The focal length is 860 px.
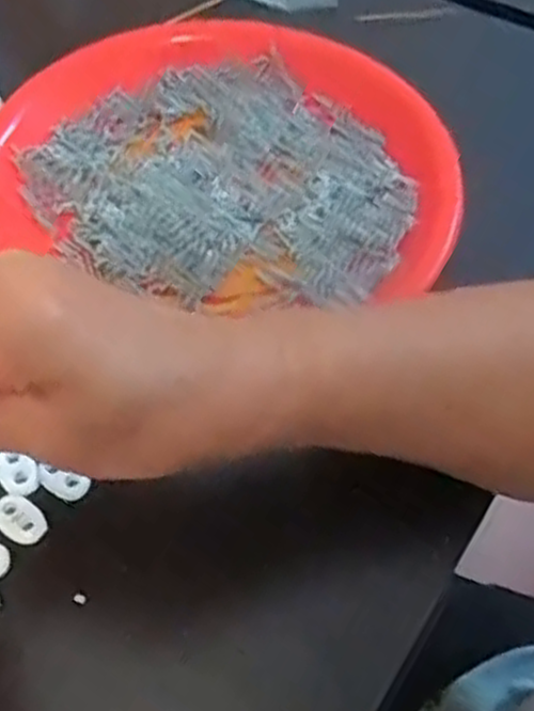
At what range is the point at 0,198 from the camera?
0.414 m

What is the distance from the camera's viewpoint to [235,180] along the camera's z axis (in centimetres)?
43.0

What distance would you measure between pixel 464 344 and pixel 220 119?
0.707ft

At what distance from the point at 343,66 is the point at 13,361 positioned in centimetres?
29.7

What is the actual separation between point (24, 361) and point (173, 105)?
0.879 feet

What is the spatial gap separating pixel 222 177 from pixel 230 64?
82mm

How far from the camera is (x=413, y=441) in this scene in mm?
302

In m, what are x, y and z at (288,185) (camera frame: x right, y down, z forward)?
(0.011, -0.085, 0.430)

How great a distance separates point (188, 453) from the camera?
0.841ft

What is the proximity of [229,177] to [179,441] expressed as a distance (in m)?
0.211

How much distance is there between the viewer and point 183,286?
1.297ft

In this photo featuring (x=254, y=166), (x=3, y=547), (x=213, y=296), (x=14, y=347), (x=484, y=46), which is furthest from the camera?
(x=484, y=46)

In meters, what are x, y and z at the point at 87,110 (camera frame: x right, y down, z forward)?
(-0.096, -0.131, 0.454)

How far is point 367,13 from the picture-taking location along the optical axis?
1.759 feet

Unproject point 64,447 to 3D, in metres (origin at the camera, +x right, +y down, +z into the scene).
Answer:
(-0.058, 0.027, 0.245)

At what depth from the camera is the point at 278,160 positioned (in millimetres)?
440

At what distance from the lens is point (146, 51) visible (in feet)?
1.539

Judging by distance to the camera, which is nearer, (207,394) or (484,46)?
(207,394)

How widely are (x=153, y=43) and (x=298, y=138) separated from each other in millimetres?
102

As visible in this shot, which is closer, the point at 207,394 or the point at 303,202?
the point at 207,394

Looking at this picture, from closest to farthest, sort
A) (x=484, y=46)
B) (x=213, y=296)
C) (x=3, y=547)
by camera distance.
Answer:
(x=3, y=547)
(x=213, y=296)
(x=484, y=46)

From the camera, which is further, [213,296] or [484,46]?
[484,46]

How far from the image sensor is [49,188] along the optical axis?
426mm
